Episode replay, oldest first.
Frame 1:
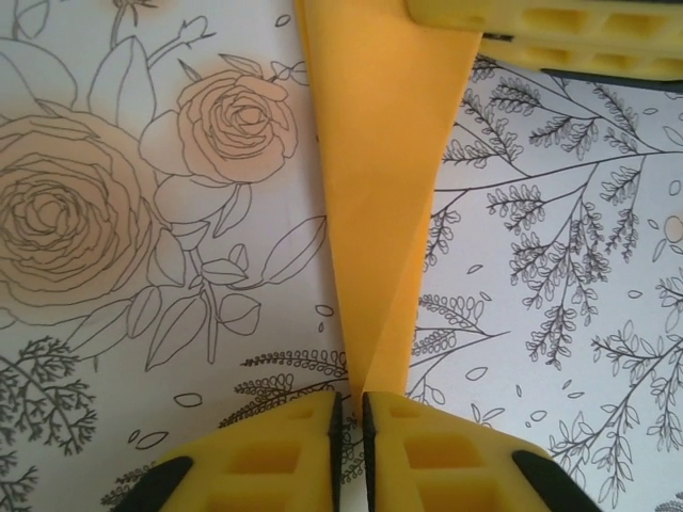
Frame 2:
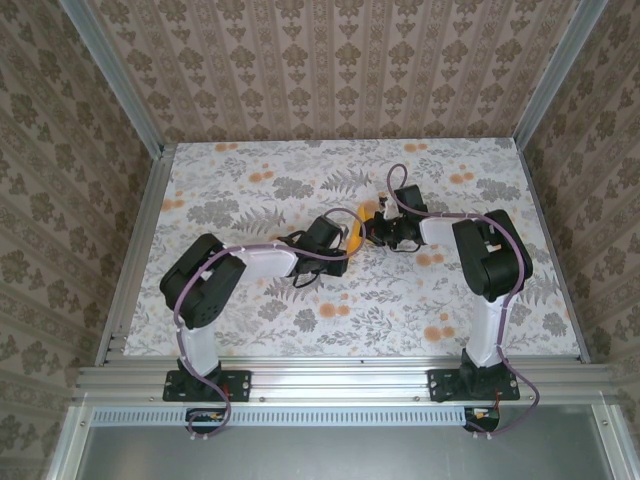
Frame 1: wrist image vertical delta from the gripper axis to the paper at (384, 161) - Up by 4.9 cm
